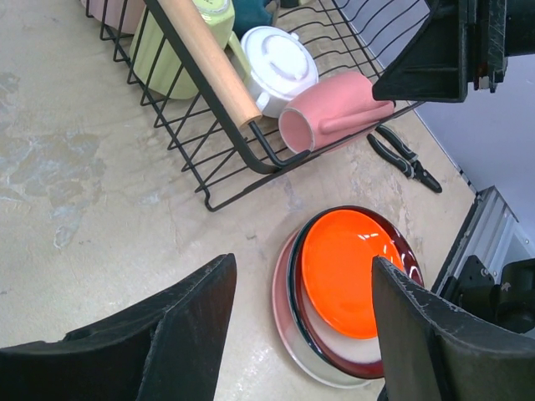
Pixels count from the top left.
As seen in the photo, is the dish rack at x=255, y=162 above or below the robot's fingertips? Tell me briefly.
The dish rack at x=255, y=162 appears above the robot's fingertips in the photo.
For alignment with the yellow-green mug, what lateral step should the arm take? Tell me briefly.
13.4 cm left, more or less.
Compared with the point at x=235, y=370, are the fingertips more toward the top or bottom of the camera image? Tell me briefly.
The fingertips are closer to the top edge than the point at x=235, y=370.
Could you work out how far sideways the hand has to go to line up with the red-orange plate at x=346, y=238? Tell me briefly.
My estimate is 3.9 cm right.
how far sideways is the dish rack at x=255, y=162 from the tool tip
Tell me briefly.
4.2 cm left or so.
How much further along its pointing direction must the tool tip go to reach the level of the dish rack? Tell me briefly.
About 12.3 cm along the axis.
